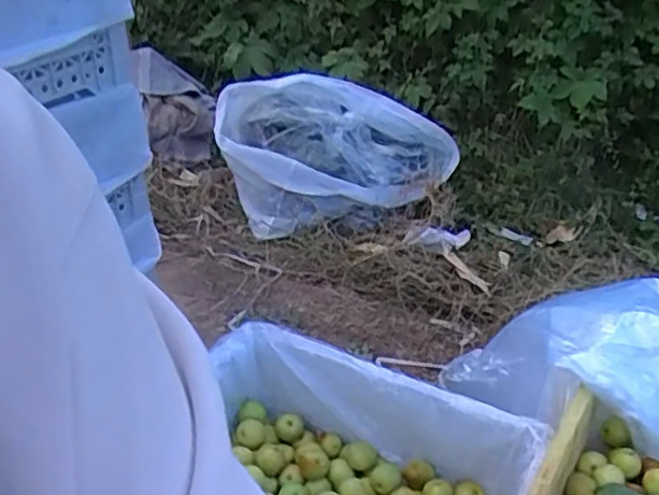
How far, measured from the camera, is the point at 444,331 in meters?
1.27

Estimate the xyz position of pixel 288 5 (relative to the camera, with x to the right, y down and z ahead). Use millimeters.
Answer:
(-115, -682, 1929)

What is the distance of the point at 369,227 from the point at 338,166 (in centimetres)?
15.6

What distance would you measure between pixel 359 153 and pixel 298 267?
0.30 meters

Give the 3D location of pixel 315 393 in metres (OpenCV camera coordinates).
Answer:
(-0.019, 0.193, 0.904)

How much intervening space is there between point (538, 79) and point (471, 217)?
394 mm

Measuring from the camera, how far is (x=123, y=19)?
1.02m

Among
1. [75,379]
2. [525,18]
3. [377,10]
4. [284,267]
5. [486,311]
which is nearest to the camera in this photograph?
[75,379]

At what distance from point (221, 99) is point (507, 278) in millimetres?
780

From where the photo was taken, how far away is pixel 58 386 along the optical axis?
195 mm

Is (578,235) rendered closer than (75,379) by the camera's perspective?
No

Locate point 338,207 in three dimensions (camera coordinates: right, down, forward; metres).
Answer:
(0.020, -0.093, 1.570)

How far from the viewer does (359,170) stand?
153.6cm

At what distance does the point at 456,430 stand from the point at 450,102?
115.8 centimetres

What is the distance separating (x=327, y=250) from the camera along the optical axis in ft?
5.04

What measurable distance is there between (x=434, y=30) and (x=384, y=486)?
1.25 meters

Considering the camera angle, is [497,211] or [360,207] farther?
[497,211]

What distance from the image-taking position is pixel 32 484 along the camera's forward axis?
192 mm

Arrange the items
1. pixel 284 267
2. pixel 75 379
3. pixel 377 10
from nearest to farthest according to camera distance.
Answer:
pixel 75 379
pixel 284 267
pixel 377 10

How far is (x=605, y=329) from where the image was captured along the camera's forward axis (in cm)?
78.8

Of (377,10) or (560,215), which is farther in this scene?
(377,10)

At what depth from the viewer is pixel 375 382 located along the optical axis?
33.10 inches

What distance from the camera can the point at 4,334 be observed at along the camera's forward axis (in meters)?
0.18
